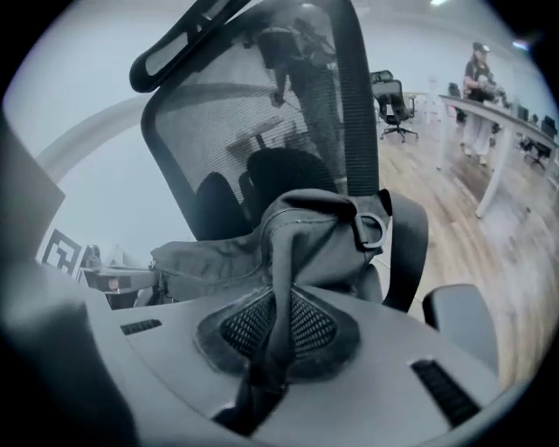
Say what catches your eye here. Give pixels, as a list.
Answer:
- metal ring (372, 230)

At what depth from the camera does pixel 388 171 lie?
3.555 feet
